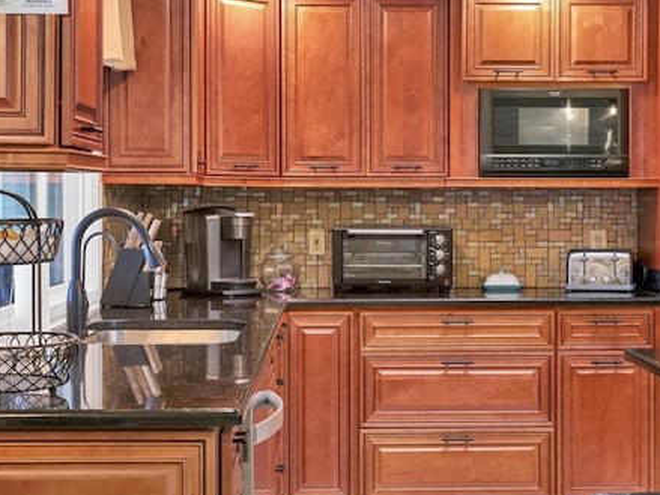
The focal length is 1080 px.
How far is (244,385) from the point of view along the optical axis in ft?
7.34

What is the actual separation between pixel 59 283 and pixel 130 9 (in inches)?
43.1

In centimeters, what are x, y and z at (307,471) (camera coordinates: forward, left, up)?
(438, 9, -90)

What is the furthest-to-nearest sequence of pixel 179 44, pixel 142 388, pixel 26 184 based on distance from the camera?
pixel 179 44 > pixel 26 184 > pixel 142 388

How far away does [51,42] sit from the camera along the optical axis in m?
2.19

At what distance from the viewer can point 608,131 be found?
4.56 metres

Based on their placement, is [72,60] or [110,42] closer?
[72,60]

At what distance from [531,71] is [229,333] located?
1884 millimetres

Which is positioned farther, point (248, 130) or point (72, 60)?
point (248, 130)

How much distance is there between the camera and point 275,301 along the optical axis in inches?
168

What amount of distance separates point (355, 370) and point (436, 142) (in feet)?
3.42

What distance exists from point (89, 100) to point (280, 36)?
2.32 m

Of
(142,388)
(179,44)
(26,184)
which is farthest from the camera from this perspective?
(179,44)

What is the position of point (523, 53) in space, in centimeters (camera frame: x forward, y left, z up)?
(452, -81, 82)

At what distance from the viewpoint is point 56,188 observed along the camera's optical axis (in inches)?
159

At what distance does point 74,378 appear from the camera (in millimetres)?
2340

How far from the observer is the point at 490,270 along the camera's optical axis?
4946 millimetres

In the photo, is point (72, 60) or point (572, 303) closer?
point (72, 60)

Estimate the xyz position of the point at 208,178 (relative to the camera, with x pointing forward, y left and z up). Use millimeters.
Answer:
(4532, 506, 288)

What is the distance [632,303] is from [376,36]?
5.07 feet

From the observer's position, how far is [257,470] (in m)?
2.71

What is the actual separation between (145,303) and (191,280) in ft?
1.93

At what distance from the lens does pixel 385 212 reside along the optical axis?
4961 millimetres
